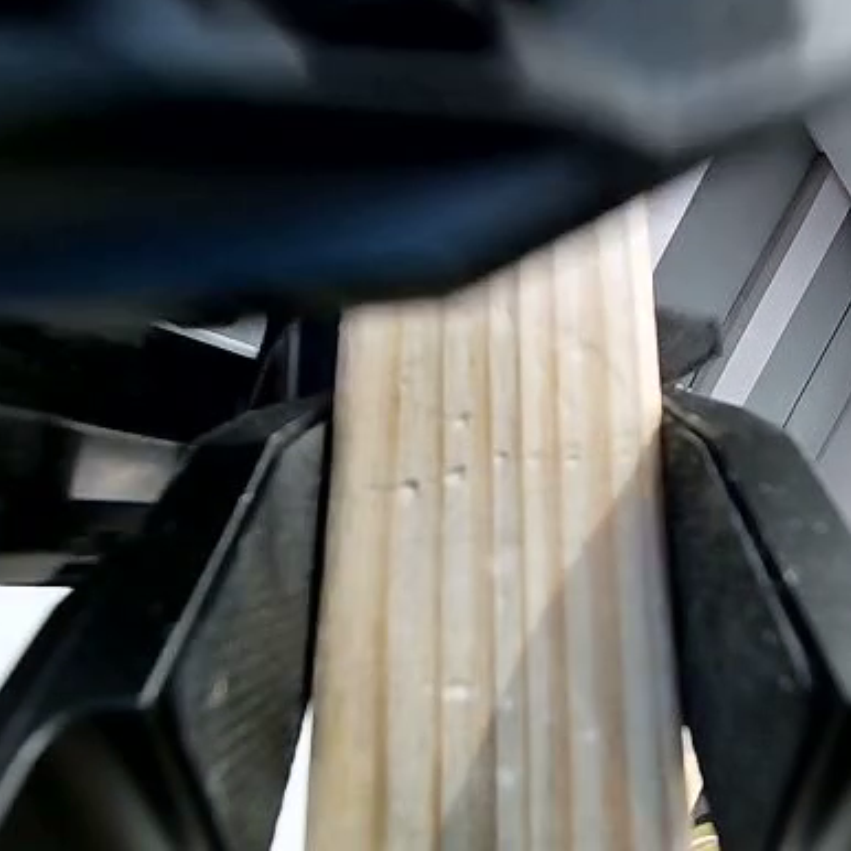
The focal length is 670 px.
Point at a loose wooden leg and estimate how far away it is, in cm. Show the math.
Location: (494, 322)
Edges: (329, 528), (658, 528)
Span in the image = 658 - 329 = 329 px
Real span ≈ 3.9 cm
Depth = focal length · real span / span in the image = 670 · 3.9 / 329 = 7.9 cm
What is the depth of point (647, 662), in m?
0.075
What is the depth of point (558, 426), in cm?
8.3
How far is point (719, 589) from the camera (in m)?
0.067
